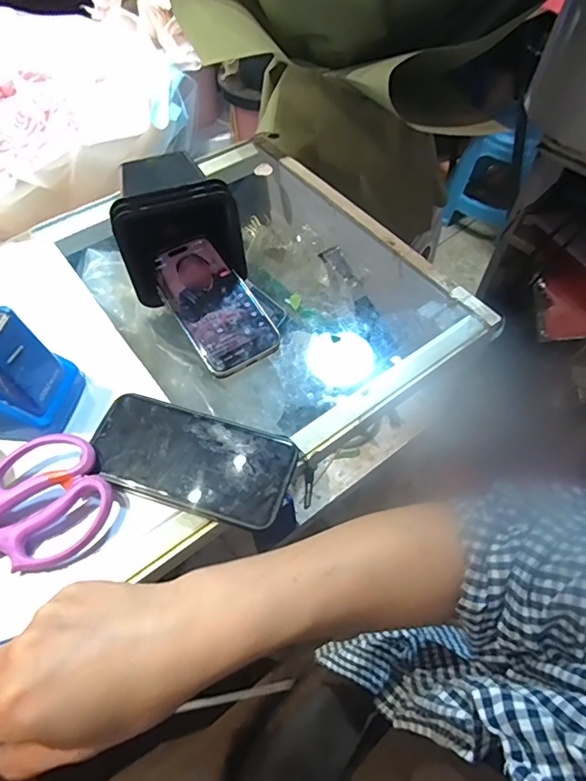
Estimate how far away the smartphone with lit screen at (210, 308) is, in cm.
44.7
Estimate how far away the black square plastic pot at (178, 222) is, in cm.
46.5
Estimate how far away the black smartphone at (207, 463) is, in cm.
37.5
